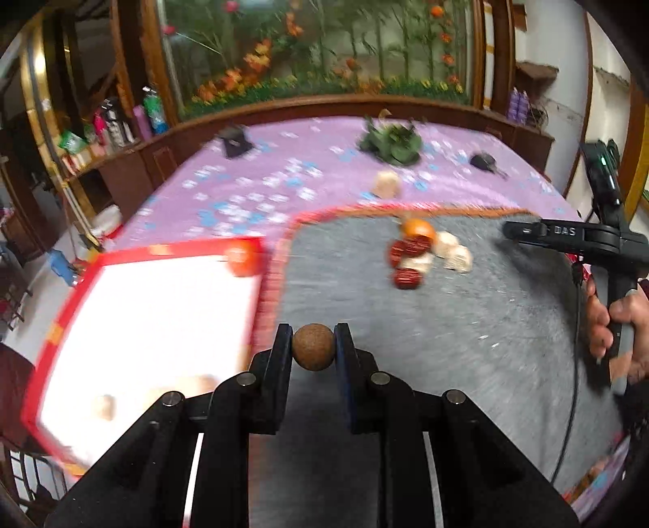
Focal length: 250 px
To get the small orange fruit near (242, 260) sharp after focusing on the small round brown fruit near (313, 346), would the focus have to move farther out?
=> yes
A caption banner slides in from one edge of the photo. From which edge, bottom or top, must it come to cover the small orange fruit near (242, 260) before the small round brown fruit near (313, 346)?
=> top
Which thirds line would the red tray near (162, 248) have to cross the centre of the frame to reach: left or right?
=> right
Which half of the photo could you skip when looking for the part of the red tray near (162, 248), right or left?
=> right
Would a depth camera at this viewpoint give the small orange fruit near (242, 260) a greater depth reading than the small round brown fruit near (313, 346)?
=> yes
